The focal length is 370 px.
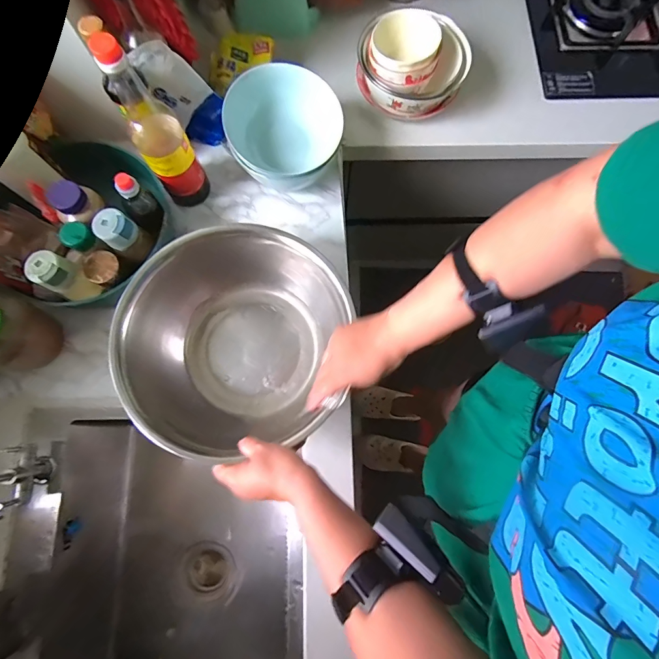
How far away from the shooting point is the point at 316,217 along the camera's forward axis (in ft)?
2.22

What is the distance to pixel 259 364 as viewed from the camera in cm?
61.1

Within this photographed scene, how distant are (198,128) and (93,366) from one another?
47.3 cm

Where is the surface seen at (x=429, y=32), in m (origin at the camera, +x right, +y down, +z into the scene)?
(0.179, -0.533, 0.658)

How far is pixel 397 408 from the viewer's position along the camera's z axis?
1.28 metres

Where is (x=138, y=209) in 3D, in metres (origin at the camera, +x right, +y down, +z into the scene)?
(-0.290, -0.183, 0.557)

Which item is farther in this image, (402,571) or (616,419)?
(402,571)

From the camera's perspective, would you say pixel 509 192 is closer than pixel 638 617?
No

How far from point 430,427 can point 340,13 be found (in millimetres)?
1146

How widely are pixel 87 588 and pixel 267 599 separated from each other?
1.093ft

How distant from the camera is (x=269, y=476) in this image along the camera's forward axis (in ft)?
1.36

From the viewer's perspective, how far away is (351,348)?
46.3cm

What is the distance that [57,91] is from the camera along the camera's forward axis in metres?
0.60

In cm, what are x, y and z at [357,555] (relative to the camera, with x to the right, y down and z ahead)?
(2.6, 21.1, 34.2)

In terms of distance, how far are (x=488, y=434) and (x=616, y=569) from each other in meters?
0.20

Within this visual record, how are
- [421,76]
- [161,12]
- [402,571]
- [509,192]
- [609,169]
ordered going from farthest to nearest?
[509,192] > [421,76] > [161,12] > [402,571] > [609,169]

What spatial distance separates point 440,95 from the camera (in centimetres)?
65.6

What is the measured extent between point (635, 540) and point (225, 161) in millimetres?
770

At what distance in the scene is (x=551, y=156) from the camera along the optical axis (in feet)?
2.48

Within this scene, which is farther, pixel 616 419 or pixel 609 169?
pixel 609 169

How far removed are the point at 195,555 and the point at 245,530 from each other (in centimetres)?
10.9

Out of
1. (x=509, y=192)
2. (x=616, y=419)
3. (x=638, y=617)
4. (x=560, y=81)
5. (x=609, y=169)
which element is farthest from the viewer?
(x=509, y=192)

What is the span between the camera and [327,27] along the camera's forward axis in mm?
750
